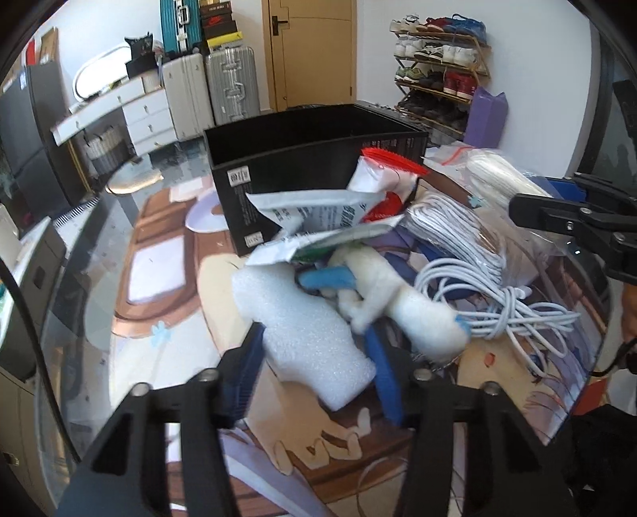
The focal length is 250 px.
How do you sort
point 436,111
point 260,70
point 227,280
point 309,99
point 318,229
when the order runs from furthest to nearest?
point 309,99 → point 260,70 → point 436,111 → point 227,280 → point 318,229

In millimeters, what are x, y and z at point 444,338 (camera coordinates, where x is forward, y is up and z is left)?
(97, -34, -58)

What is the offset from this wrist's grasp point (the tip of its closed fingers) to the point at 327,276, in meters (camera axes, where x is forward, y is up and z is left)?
(0.001, 0.028, -0.006)

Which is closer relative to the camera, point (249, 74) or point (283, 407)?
point (283, 407)

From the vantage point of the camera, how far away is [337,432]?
9.8 centimetres

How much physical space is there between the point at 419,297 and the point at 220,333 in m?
0.11

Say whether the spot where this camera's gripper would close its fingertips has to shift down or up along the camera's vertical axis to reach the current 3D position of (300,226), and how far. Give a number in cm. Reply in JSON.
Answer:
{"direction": "up", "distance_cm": 5.5}

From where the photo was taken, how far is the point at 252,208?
0.502ft

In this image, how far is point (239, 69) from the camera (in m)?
1.22

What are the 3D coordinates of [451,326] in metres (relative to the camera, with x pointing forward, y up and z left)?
(0.098, -0.029, -0.062)

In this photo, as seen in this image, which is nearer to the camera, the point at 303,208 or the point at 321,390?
the point at 321,390

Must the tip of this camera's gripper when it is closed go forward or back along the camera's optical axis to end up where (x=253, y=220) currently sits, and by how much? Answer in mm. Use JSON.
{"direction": "forward", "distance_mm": 30}

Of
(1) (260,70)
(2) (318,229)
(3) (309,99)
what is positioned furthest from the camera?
(3) (309,99)

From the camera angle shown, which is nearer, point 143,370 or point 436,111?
point 143,370

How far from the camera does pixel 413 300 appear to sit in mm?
113

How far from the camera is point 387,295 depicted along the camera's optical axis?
11.5 centimetres

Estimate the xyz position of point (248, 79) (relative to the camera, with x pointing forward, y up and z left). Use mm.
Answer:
(1306, 1295, 481)

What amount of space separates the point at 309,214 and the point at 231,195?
2.08 inches

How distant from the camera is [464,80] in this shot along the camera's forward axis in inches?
35.62

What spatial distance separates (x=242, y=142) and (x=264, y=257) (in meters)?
0.17

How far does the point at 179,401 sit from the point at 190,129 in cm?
189.7

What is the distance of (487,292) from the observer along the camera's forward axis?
0.388 ft

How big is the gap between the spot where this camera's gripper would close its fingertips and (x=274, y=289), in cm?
3.1

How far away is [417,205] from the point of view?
179 millimetres

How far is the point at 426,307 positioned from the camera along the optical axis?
10.8 cm

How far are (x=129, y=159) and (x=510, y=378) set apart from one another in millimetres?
2235

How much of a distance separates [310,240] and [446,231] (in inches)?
4.57
